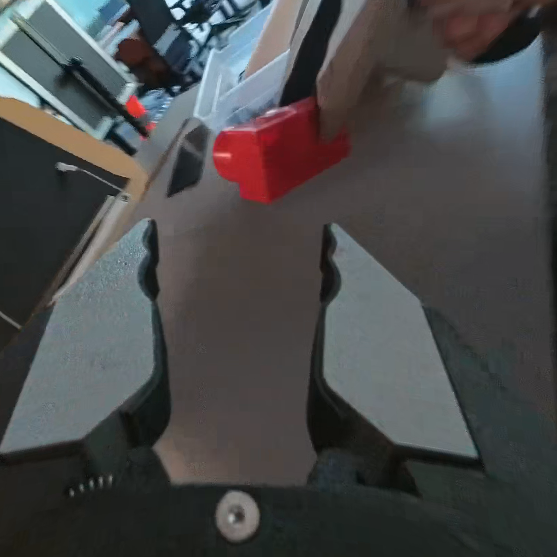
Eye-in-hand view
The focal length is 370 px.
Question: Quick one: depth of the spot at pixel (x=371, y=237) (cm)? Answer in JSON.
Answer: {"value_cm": 32.3}

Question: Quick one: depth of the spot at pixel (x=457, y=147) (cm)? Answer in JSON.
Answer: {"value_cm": 32.6}

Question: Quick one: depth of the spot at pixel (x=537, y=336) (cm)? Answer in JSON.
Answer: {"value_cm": 22.3}

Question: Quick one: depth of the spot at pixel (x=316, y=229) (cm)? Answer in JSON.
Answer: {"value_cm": 36.5}

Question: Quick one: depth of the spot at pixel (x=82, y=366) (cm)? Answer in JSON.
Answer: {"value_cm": 7.3}

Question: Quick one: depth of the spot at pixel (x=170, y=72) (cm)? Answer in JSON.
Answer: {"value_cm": 259.7}

